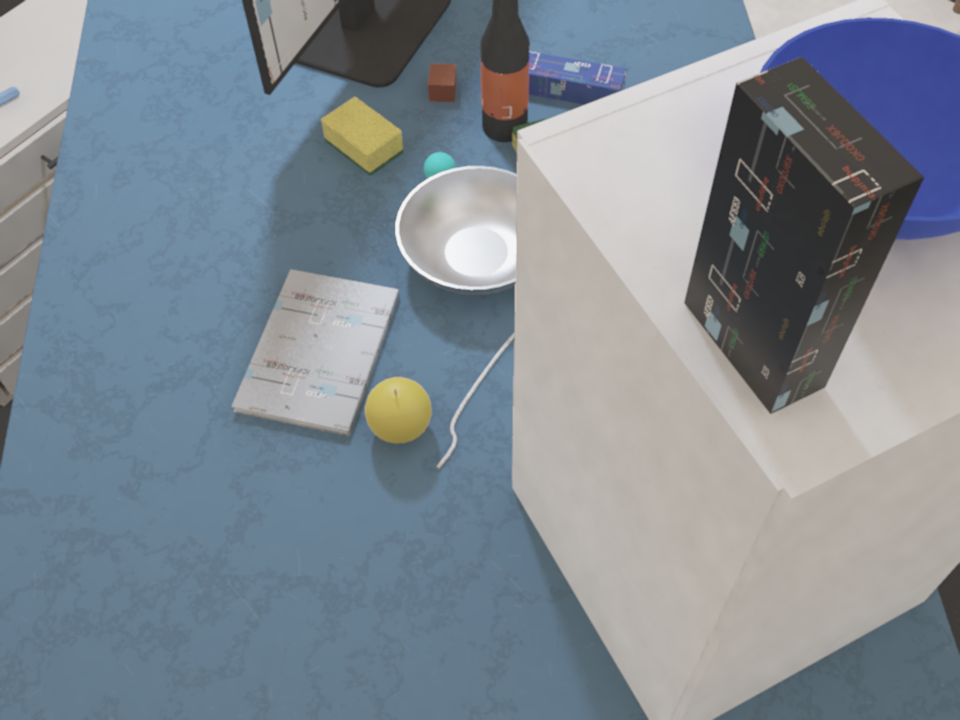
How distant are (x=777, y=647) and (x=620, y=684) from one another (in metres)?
0.194

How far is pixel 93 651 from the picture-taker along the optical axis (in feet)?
3.421

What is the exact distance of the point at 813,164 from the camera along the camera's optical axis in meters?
0.464

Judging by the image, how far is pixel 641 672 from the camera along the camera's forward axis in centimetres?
95.7

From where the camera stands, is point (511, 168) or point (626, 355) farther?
point (511, 168)

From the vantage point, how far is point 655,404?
2.214 ft

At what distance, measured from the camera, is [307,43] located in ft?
4.514

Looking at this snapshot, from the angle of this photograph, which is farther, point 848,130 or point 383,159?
point 383,159

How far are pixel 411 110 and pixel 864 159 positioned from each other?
1042 millimetres

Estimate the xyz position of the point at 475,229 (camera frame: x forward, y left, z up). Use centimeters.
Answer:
(132.1, 0.6, 16.0)

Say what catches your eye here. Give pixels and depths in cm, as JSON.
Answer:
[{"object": "sponge", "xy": [362, 136], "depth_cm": 136.2}, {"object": "block", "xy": [442, 83], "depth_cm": 142.8}]

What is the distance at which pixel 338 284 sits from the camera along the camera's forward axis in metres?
1.269

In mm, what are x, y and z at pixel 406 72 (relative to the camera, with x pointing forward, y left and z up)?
(1483, 101, 395)

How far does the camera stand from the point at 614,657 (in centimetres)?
102.4

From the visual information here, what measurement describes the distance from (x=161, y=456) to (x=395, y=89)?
60.6 cm

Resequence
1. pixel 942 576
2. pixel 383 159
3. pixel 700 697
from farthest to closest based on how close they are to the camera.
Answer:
1. pixel 383 159
2. pixel 942 576
3. pixel 700 697

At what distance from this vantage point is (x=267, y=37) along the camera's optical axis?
128.1 cm

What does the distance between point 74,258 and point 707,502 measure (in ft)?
3.057
